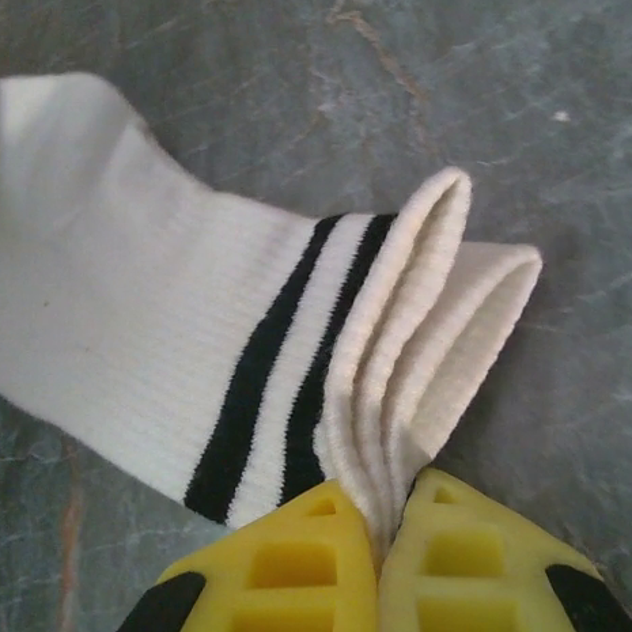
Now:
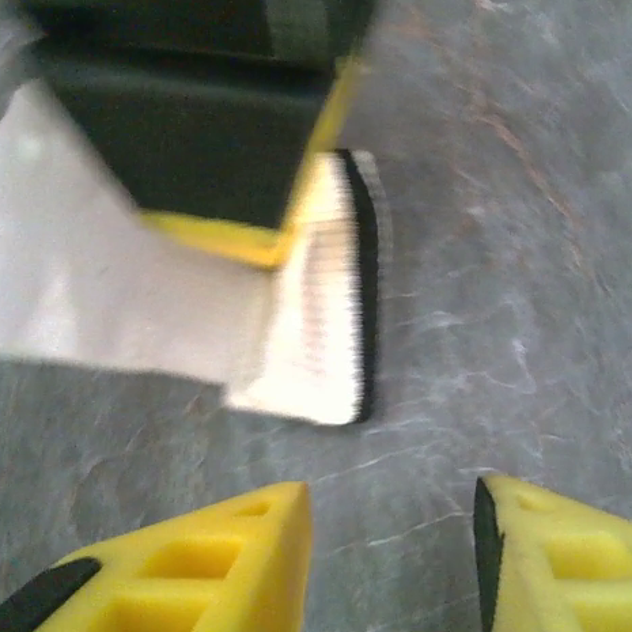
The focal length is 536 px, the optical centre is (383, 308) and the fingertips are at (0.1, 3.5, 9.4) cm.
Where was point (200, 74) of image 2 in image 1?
out of view
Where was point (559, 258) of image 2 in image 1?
[403, 139]
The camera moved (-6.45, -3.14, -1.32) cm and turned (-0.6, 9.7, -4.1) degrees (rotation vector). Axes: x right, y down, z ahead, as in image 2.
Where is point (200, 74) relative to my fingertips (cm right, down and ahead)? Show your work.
Same point in image 1: out of view, so can't triangulate
Depth ~ 9.4 cm
Right of the camera = (x - centre x) * depth / focal length = (200 - 383) * 9.4 / 536 = -3.2 cm
Down from the camera = (y - centre y) * depth / focal length = (74 - 308) * 9.4 / 536 = -4.1 cm
Offset = (right, down, depth) - fingertips = (-3.2, -4.1, 9.4) - (0.1, 3.5, 9.4) = (-3.3, -7.6, 0.0) cm
Between the fingers? no
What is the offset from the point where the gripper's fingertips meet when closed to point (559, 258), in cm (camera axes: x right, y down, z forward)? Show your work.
Same point in image 1: (403, 139)
Lens distortion: small
Corrected for the turn = (403, 139) rotated by (0.6, -9.7, 4.1) degrees = (324, 130)
Parallax in x = 324 - 559 = -235 px
Pixels from centre = 324 - 383 = -59 px
Depth = (focal length * move right - pixels from centre * move ahead) / parallax = (536 * (-6.45) - (-59) * (-1.32)) / (-235) = (-3457.2 - 77.88) / (-235) = -3535.08 / (-235) = 15.0 cm
Right of the camera = (x - centre x) * depth / focal length = (559 - 383) * 15.0 / 536 = 4.9 cm
Down from the camera = (y - centre y) * depth / focal length = (258 - 308) * 15.0 / 536 = -1.4 cm
Offset = (right, down, depth) - fingertips = (4.9, -1.4, 15.0) - (0.1, 3.5, 9.4) = (4.8, -4.9, 5.6) cm
Between the fingers? no
